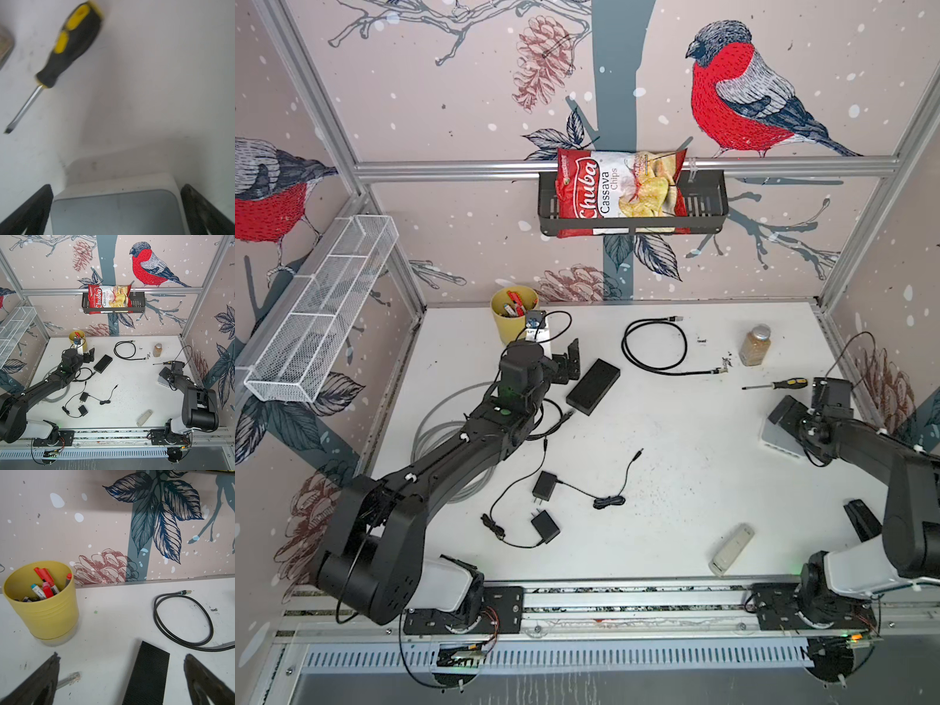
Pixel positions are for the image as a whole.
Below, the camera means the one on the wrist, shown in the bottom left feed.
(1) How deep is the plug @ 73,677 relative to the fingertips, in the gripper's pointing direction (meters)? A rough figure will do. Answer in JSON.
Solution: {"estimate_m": 0.10}
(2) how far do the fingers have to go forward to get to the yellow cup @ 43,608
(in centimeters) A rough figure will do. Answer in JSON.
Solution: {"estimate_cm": 12}
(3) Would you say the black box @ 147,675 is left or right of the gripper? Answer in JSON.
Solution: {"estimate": "right"}
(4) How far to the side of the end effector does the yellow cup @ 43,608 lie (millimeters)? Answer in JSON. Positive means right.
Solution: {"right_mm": -124}
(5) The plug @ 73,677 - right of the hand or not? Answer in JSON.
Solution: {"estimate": false}
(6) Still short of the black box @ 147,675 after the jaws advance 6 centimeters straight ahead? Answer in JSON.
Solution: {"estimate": true}
